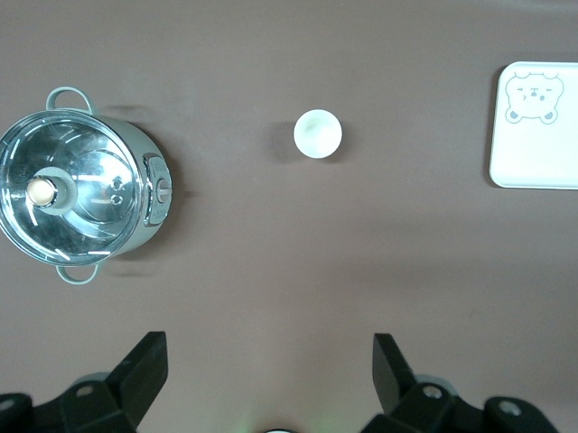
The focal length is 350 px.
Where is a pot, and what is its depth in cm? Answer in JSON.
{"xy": [87, 187], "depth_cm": 60.9}
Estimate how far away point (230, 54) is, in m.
0.631
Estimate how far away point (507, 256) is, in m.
0.667
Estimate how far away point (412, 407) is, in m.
0.100
